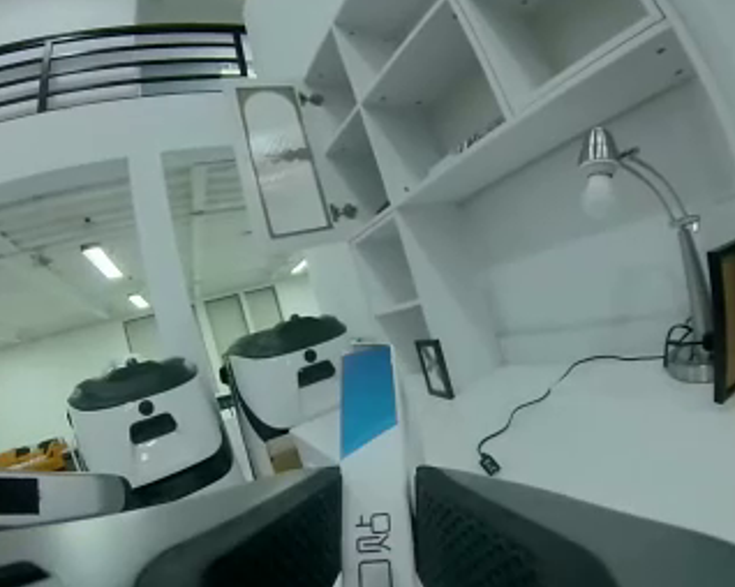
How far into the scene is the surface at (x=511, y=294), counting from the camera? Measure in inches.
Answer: ~35.9 in
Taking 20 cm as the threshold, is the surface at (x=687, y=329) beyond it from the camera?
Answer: yes
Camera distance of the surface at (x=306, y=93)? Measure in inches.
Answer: ~45.2 in
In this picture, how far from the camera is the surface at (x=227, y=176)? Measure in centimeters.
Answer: ~280.1 cm
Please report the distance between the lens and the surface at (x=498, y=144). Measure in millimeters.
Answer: ~612 mm
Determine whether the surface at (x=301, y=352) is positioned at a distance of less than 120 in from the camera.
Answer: yes
